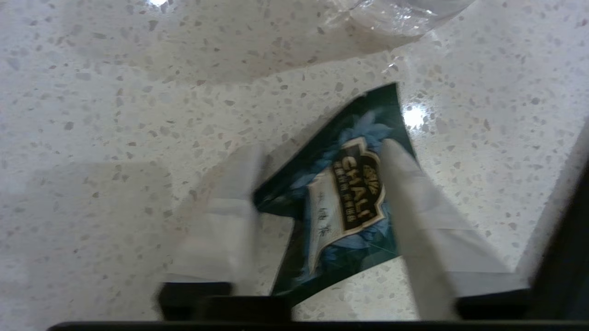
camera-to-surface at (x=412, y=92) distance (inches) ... 5
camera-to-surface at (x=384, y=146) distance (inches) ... 5
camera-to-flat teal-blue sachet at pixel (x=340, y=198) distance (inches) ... 5
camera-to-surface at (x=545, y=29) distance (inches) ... 6
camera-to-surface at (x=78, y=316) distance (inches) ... 5
